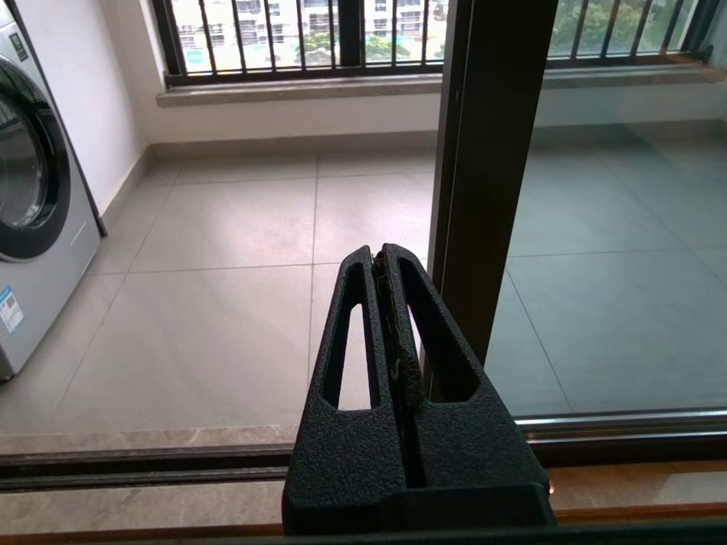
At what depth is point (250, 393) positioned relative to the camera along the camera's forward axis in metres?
1.17

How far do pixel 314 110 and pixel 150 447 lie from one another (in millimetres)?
1381

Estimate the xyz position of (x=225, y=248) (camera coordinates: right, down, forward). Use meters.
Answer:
(-0.445, -0.076, 1.547)

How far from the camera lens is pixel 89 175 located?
5.039 feet

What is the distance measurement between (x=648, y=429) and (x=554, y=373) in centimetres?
26.2

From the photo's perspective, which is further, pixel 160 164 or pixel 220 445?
pixel 160 164

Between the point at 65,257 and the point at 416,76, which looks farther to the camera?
the point at 416,76

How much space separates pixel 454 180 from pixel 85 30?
1.55 m

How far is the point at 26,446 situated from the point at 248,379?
1.663ft

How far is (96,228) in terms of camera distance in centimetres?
152.3

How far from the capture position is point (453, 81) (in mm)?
524

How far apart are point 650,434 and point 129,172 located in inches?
71.10

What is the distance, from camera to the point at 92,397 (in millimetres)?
1164

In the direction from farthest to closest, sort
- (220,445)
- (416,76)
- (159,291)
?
(416,76)
(159,291)
(220,445)

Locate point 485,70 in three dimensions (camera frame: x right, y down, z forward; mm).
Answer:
(124, -207, 502)

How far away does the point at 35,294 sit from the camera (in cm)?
121.2

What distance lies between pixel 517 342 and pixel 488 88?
0.84 meters

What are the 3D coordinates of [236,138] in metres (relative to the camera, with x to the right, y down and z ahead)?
(-0.525, -0.554, 1.989)

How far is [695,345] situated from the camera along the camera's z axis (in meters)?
1.29

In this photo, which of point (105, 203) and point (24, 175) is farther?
point (105, 203)

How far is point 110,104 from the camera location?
5.523ft

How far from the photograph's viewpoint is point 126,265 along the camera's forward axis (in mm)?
1507

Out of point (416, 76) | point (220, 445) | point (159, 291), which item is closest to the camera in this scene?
point (220, 445)
